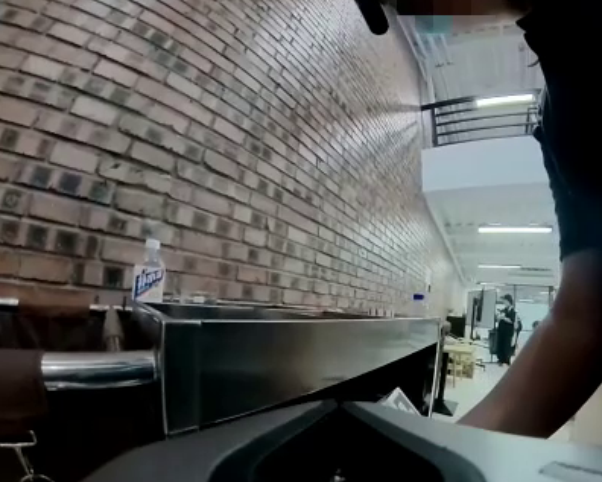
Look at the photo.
Need to know if pixel (269, 111) is further from the camera than pixel (473, 161).
a) No b) Yes
a
Depth estimate for pixel (414, 157), please.
a) 60.6 in b) 92.2 in
b
How far off is pixel (473, 161) from pixel (247, 160)?
a) 102.6 in b) 184.6 in c) 332.1 in
a
How much distance separates the camera from pixel (152, 149)?
a) 9.0 in b) 5.8 in c) 14.0 in d) 21.7 in
d
How far away does pixel (198, 386) sit from the point where this was shot?
a) 5.2 in b) 11.4 in
a
Pixel (493, 262) nearer to the lens than pixel (247, 160)?
a) Yes b) No
b
How much is the distance from pixel (198, 386) to pixel (414, 157)?
a) 181.4 in b) 65.2 in c) 108.8 in d) 39.1 in
c
